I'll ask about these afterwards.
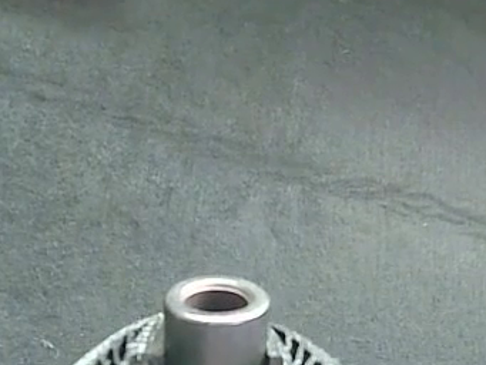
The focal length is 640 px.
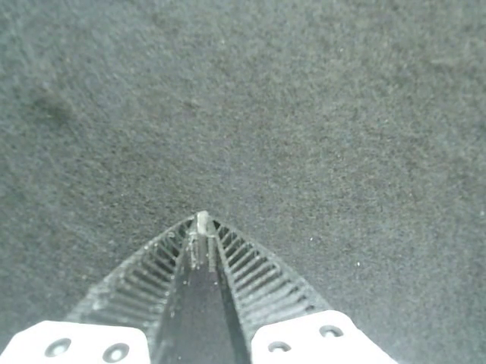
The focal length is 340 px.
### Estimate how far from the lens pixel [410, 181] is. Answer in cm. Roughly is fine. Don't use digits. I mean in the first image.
thirty-five centimetres

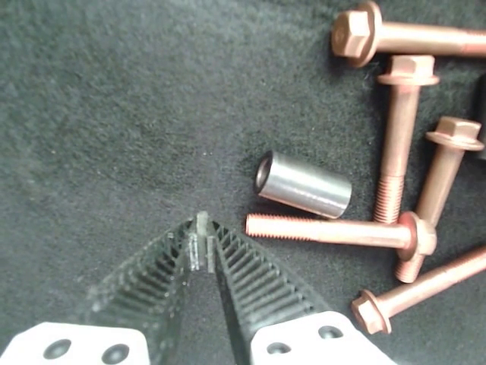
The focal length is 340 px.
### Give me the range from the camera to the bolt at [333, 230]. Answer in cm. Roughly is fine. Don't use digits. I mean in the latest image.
thirteen centimetres

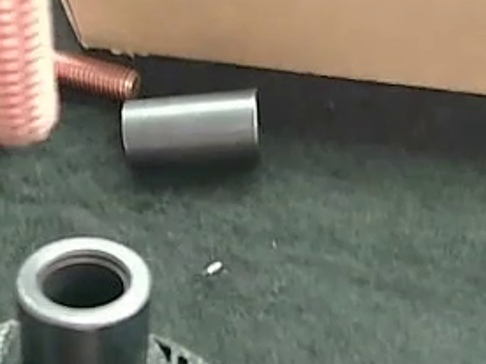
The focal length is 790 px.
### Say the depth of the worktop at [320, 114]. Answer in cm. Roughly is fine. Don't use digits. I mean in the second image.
thirteen centimetres

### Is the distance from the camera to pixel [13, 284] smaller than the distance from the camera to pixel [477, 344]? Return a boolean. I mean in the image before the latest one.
true

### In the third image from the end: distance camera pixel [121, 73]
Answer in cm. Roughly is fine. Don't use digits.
twelve centimetres

